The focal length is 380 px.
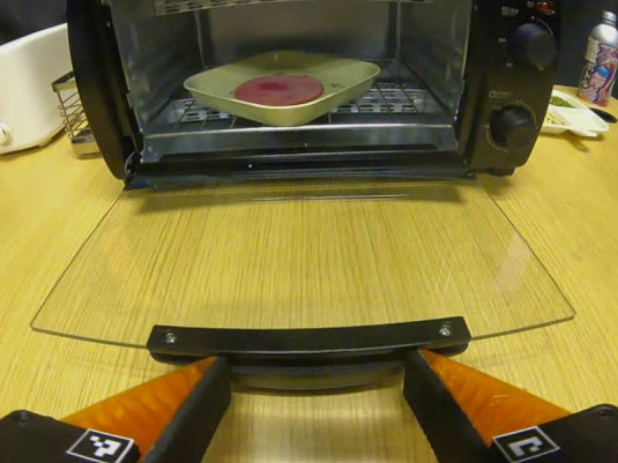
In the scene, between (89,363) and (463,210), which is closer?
(89,363)

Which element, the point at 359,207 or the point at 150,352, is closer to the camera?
the point at 150,352

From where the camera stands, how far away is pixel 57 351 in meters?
0.17

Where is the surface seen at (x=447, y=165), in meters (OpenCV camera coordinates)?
(0.102, -0.054, 0.253)

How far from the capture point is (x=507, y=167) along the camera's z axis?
25.8 cm

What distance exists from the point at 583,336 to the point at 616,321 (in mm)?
32

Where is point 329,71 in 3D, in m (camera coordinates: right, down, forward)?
(0.018, -0.163, 0.302)

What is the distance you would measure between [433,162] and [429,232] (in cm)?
6.2

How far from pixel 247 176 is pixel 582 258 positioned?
0.818 ft

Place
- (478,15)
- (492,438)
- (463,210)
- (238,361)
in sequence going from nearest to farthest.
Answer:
(492,438) < (238,361) < (478,15) < (463,210)

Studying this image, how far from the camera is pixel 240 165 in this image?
0.841ft

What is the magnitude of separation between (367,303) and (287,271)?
5.2 centimetres

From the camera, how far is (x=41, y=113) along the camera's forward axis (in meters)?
0.34

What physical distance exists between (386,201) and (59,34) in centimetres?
46.0

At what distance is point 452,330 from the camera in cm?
14.9

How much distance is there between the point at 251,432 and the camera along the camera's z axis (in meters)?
0.14

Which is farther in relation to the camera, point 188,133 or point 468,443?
point 188,133

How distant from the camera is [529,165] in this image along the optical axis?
0.29 metres

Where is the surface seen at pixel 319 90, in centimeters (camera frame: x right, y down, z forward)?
(0.8, -12.6, 27.2)

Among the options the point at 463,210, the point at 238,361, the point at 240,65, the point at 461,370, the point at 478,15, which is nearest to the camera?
the point at 461,370

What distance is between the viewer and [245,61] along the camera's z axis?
12.92 inches

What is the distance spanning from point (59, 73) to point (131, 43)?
258 mm

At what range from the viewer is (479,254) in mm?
216
